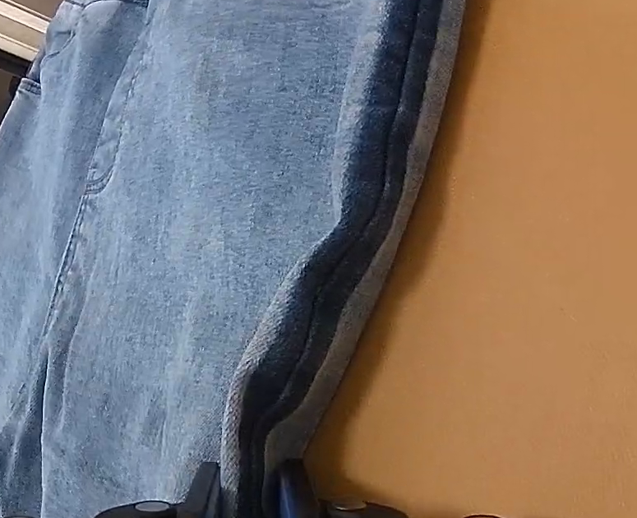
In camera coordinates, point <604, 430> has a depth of 113 mm.
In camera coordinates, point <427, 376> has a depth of 140 mm.
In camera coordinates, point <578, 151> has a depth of 134 mm.
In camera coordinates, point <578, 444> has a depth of 115 mm.
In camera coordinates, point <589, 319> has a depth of 122 mm.
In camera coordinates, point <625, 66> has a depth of 130 mm.
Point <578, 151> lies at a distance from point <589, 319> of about 40 mm.
